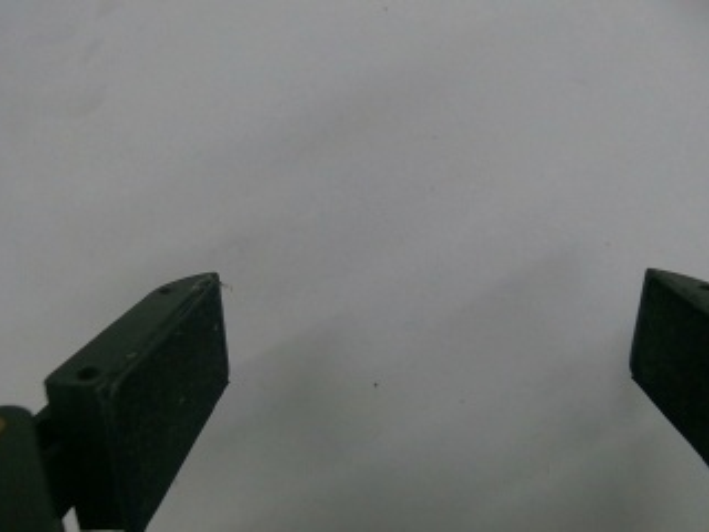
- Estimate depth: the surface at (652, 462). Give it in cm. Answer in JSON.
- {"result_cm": 10.2}
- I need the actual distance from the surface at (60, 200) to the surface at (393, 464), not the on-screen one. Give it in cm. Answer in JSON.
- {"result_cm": 12.7}
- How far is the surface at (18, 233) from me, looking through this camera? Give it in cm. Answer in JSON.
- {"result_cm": 15.1}
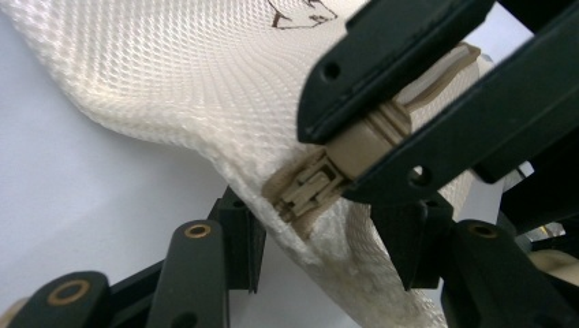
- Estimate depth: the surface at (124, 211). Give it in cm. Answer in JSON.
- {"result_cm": 9.8}
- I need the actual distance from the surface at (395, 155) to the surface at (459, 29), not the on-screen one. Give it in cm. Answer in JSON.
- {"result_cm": 2.4}
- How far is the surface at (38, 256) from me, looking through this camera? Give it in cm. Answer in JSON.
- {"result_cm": 8.3}
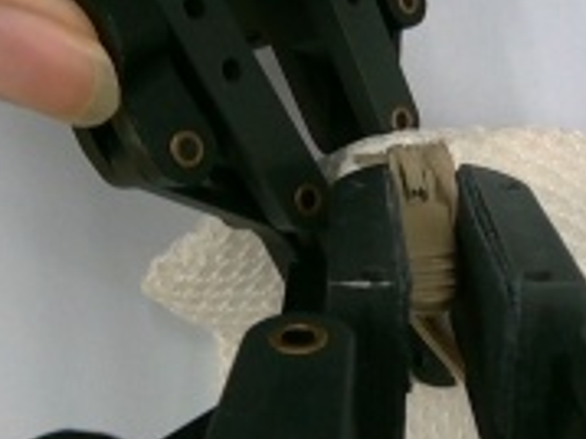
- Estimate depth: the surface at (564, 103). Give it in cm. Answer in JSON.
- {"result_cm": 16.8}
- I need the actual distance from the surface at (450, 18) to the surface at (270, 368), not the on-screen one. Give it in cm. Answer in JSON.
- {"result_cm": 13.8}
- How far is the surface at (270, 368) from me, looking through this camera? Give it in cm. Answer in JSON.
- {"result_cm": 6.2}
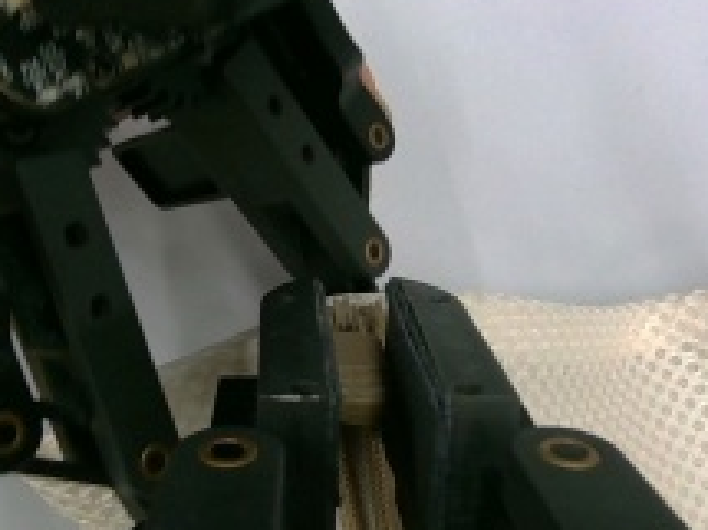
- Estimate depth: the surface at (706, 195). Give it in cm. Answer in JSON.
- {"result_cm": 19.0}
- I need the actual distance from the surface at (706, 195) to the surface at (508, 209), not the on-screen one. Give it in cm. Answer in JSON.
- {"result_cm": 5.0}
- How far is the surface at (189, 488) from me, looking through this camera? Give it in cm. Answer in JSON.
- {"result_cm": 6.8}
